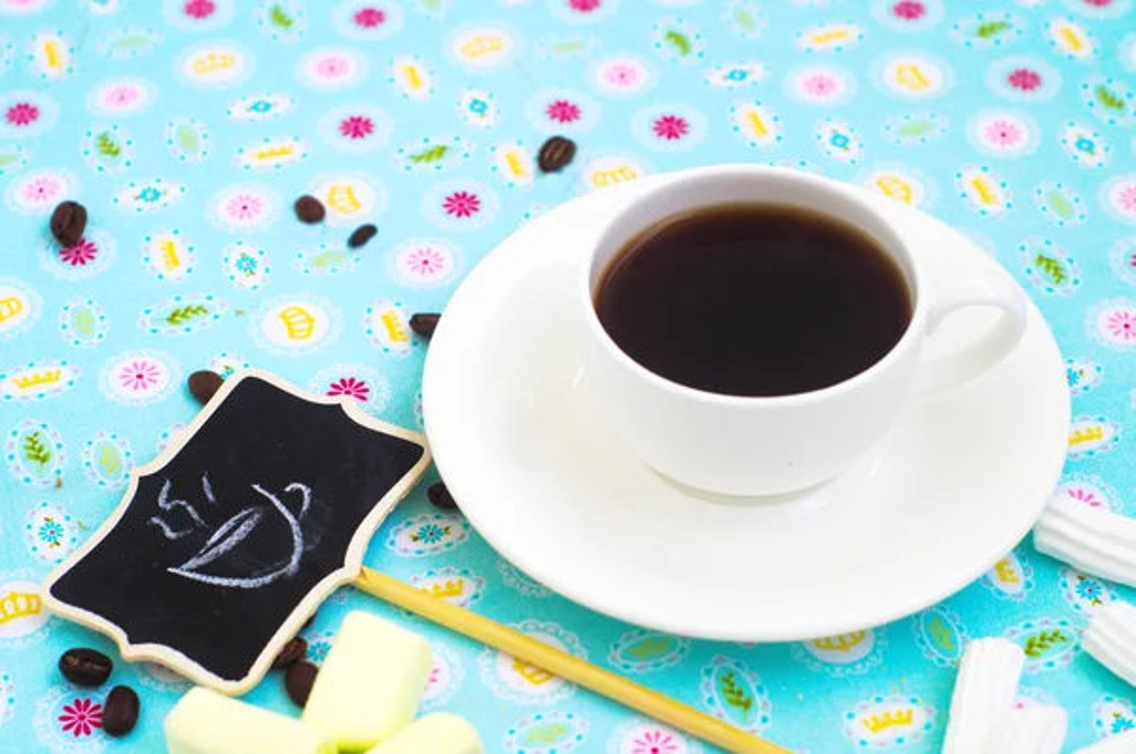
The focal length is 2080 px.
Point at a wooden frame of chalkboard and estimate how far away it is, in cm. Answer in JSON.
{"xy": [235, 597], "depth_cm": 50.9}
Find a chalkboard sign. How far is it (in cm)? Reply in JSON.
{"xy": [237, 531], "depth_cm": 52.3}
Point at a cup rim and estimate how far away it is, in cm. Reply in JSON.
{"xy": [758, 400], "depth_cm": 46.4}
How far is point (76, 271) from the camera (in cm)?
60.4
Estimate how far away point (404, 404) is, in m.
0.564
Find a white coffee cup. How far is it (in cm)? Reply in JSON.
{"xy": [794, 419], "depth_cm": 46.8}
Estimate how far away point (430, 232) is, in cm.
61.3
